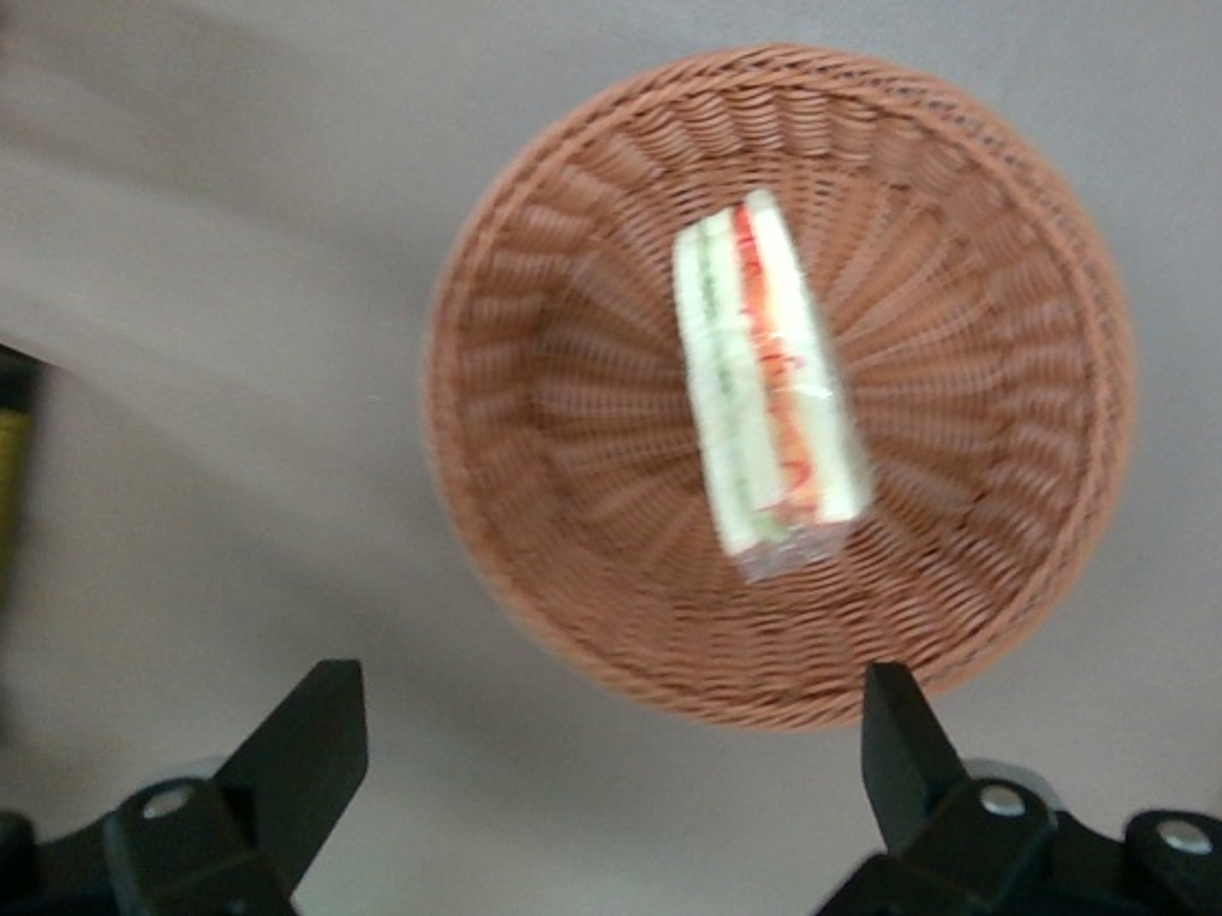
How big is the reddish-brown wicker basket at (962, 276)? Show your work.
Actual size ~ 28.6 cm
Edges: (427, 386), (1131, 386)
Apparent size = 1131 - 427 = 704 px
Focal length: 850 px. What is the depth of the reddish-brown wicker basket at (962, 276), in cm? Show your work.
Distance from the camera = focal length * actual size / apparent size = 850 * 28.6 / 704 = 34.5 cm
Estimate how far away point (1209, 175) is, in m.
0.364
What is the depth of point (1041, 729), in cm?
43.5
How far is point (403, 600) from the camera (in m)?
0.452
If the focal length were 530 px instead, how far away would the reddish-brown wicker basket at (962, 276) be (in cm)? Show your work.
Distance from the camera = focal length * actual size / apparent size = 530 * 28.6 / 704 = 21.5 cm
